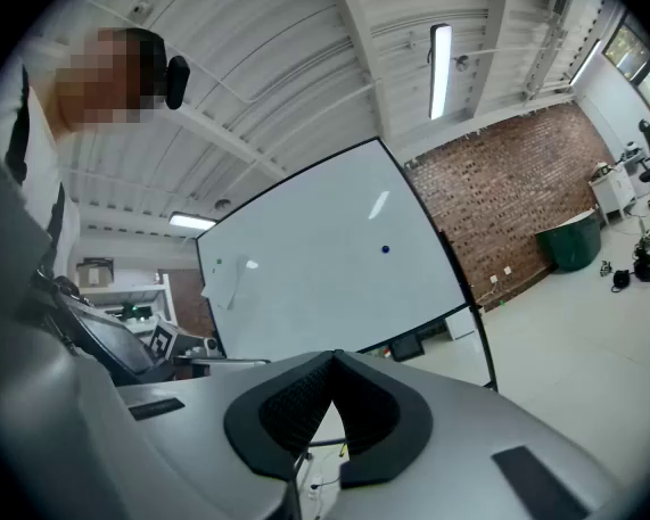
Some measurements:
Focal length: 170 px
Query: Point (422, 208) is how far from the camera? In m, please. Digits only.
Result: 0.737
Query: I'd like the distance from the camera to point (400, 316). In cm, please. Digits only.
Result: 70.3
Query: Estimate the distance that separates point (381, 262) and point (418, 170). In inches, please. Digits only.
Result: 106.1
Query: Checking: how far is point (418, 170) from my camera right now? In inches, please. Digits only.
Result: 98.7
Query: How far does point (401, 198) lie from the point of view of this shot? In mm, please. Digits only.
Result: 767
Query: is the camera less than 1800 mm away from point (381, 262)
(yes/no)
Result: Yes
